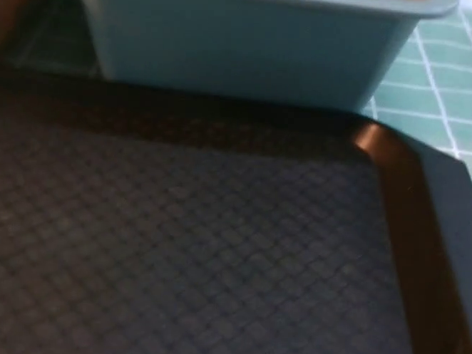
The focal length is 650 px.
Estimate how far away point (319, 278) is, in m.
0.31
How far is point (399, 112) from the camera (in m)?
0.44
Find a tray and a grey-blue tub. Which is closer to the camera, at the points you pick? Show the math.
Tray: pixel (433, 216), depth ≈ 31.1 cm
Grey-blue tub: pixel (249, 45), depth ≈ 36.8 cm
Depths: 31.1 < 36.8
Answer: tray
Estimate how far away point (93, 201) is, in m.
0.33
